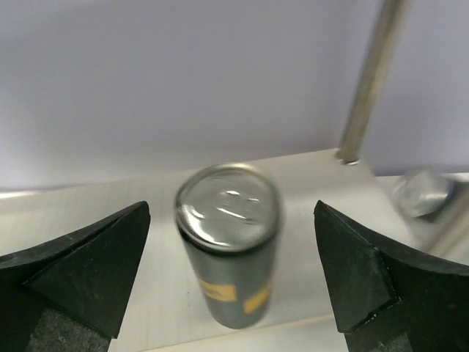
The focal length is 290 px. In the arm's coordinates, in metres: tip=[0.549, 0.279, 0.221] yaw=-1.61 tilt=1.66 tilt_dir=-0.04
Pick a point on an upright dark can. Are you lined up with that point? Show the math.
Upright dark can: at (229, 249)
Where the gripper would land if lowered vertically: (230, 210)
Offset right in the picture ≈ 0.001 m
Offset up in the picture ≈ -0.024 m
Picture right, in the arm's axes = (cos(yaw), sin(yaw)) = (cos(-1.61), sin(-1.61)) = (-0.039, -0.999)
Picture up, in the arm's axes = (-sin(yaw), cos(yaw)) = (0.999, -0.039)
Move = offset right × picture right + offset up × picture up = 0.001 × (-0.039, -0.999) + (-0.024) × (0.999, -0.039) = (-0.024, 0.000) m
New position = tip + move = (0.549, 0.279) + (-0.024, 0.000) = (0.525, 0.279) m
Distance to move = √((-0.024)² + 0.000²) = 0.024 m
Lined up (within 0.02 m)? 0.024 ≥ 0.02, so no
